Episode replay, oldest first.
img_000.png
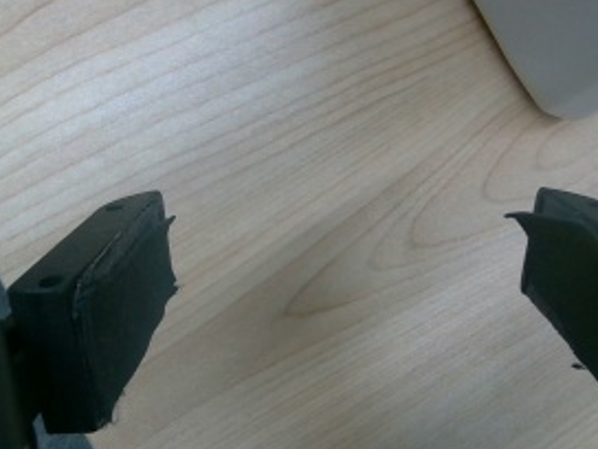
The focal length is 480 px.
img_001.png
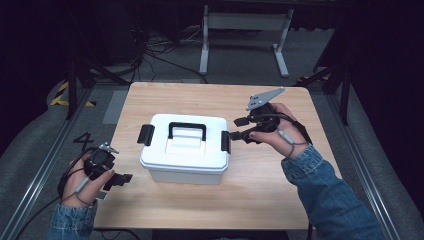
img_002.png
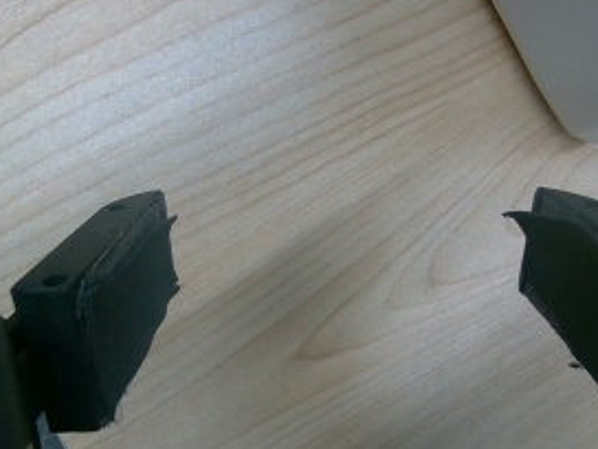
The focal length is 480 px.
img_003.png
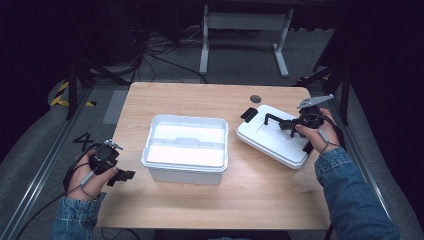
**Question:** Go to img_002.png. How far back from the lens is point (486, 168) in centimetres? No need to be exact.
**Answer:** About 15 centimeters from the camera.

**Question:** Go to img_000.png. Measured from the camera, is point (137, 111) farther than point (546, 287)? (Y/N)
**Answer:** Y.

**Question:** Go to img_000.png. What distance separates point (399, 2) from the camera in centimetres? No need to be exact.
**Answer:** Around 16 centimeters.

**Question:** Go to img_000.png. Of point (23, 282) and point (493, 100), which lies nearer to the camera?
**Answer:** That's point (23, 282).

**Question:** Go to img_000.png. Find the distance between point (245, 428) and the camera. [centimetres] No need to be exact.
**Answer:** The camera is 15 centimeters from point (245, 428).

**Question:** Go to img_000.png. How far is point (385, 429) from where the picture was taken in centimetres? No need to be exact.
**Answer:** About 15 centimeters from the camera.

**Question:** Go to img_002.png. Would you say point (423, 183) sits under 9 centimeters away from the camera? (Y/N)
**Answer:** N.

